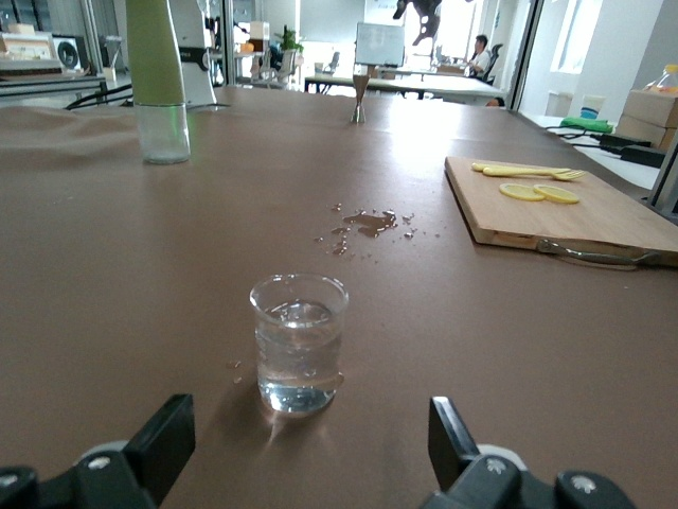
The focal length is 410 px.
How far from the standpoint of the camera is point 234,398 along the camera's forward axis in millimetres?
221

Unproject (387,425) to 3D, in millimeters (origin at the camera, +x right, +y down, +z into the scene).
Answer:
(24, 87, 211)

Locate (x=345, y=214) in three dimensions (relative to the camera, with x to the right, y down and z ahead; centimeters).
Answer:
(0.5, -4.8, 47.6)

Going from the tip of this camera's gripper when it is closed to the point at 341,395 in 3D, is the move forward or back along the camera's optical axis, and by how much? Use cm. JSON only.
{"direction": "forward", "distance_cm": 6.4}

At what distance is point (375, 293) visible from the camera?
32.7cm

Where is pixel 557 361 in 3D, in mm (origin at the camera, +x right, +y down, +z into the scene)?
(141, 68, 266)

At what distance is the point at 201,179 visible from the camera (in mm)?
561

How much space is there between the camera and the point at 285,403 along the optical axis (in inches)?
8.46

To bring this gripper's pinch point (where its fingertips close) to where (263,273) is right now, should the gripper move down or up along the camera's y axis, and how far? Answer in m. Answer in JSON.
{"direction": "up", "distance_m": 0.046}

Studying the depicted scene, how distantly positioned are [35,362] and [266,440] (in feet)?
0.485

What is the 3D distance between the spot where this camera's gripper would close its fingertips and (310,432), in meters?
0.049

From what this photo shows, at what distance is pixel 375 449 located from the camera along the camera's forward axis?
198mm

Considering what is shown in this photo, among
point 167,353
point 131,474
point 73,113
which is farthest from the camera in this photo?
point 73,113

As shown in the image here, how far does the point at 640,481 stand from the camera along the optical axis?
0.191 m

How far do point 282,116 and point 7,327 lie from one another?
37.15 inches

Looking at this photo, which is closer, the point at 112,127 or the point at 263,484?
the point at 263,484

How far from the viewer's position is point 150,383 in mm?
226

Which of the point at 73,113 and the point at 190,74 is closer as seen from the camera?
the point at 73,113

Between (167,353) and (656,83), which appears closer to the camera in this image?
(167,353)

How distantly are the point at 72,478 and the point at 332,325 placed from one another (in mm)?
140

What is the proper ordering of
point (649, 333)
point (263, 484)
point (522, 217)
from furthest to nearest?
point (522, 217) > point (649, 333) > point (263, 484)

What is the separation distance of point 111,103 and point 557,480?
1303 mm

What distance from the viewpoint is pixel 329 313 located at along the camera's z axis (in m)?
0.258

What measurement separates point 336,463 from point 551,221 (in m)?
0.376

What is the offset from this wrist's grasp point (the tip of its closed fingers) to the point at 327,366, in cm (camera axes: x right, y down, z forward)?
(0.3, 0.1, 6.5)

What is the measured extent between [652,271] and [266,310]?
0.375 m

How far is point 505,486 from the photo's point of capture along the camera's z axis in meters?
0.097
